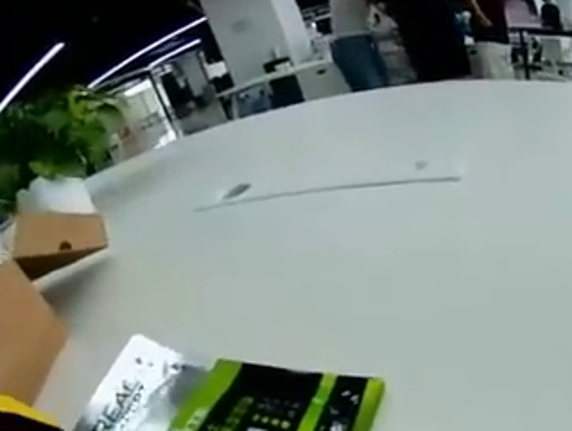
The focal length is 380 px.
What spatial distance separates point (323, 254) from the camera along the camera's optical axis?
0.862 feet

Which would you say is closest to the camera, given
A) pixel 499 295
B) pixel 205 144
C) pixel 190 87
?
pixel 499 295

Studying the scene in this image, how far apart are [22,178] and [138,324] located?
1.606 feet

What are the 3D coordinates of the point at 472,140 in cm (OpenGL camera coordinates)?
(21.0, 9.8, -39.5)

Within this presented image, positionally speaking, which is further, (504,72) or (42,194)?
(504,72)

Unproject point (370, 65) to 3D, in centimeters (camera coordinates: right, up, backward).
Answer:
(57.7, 108.7, -248.2)

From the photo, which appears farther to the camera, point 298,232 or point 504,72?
point 504,72

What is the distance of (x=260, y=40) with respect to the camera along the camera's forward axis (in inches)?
204.00

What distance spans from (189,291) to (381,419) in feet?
0.60

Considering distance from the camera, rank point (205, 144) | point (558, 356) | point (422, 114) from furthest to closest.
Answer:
point (205, 144)
point (422, 114)
point (558, 356)

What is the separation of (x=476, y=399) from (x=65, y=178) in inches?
29.82

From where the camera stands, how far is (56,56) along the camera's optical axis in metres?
4.64

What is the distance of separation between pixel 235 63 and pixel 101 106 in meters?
5.20

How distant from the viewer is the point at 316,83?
120.75 inches

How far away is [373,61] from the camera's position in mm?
2479

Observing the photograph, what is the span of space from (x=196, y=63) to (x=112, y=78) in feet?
4.71

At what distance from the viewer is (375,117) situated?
0.60m

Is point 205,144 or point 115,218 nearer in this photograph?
point 115,218

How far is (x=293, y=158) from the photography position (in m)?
0.50

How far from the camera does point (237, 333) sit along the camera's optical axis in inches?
8.36

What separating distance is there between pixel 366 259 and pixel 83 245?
11.11 inches

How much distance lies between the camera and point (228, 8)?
5.06 m

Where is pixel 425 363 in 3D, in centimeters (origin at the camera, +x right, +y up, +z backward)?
(6.4, -6.3, -15.1)
